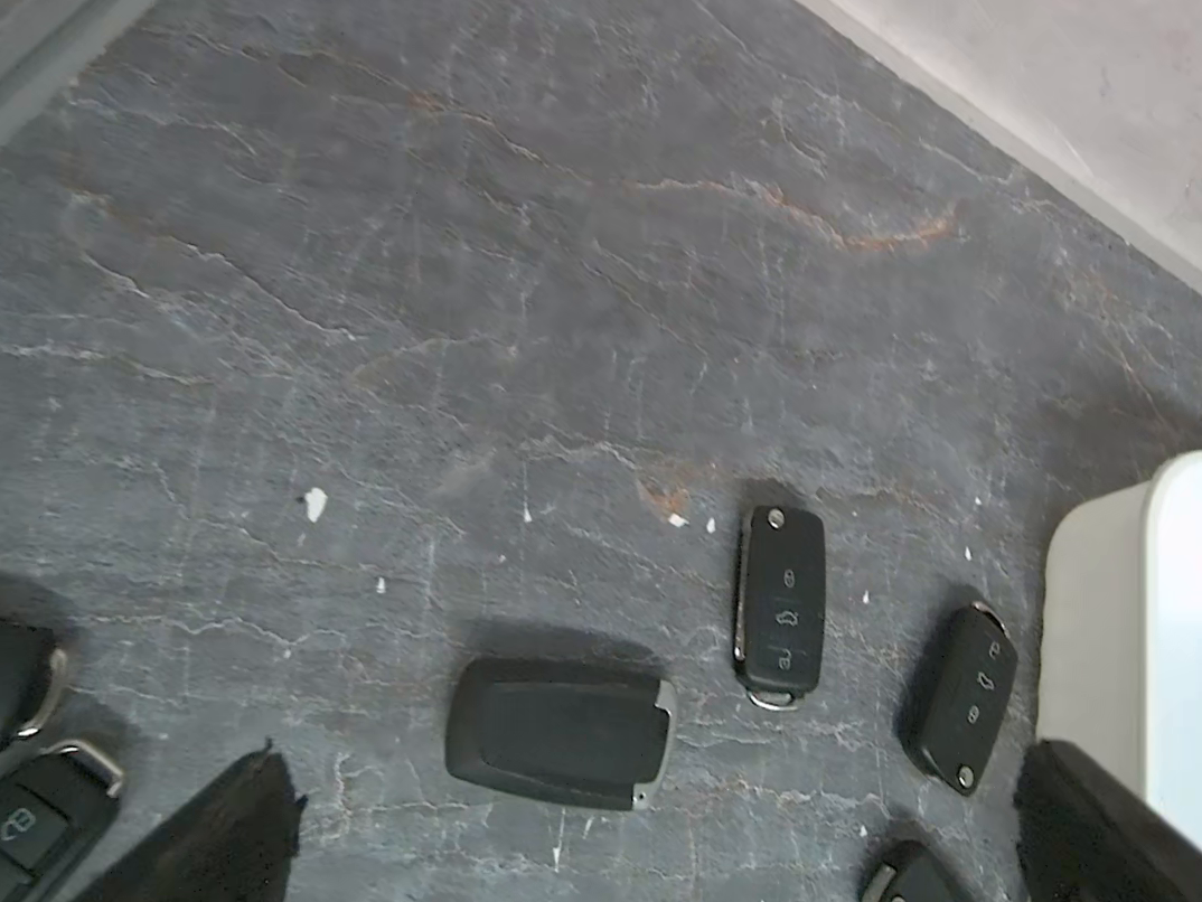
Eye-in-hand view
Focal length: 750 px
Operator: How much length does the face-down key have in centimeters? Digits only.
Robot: 7.3
